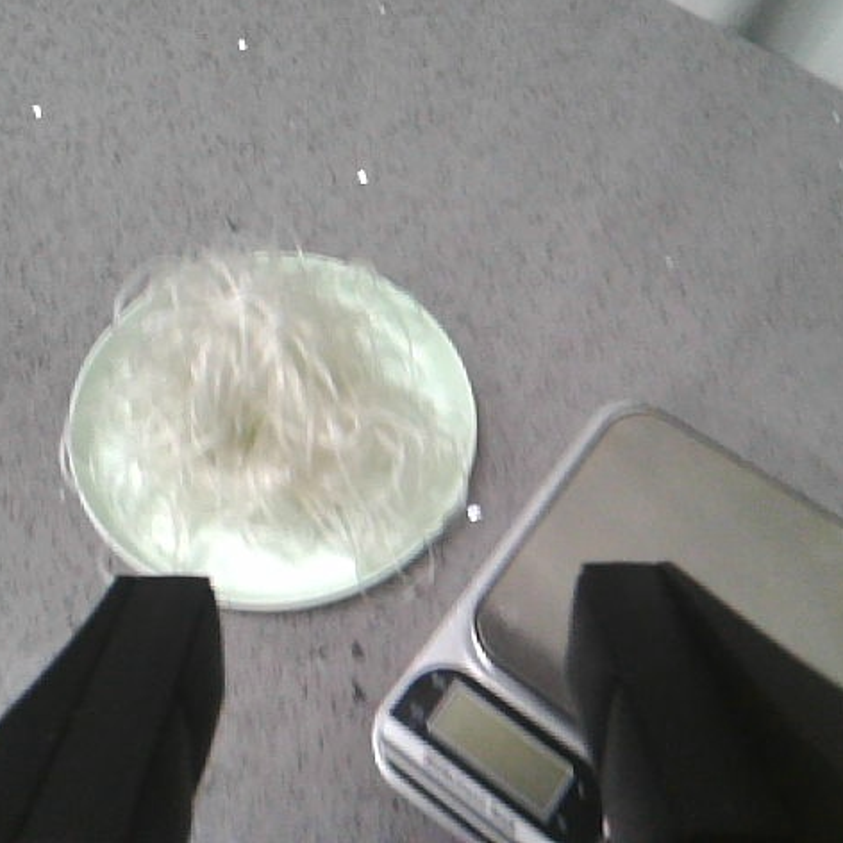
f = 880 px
[request] Ignore everything else; how wide is the small display at pixel 465,722?
[reply] roughly 22 millimeters
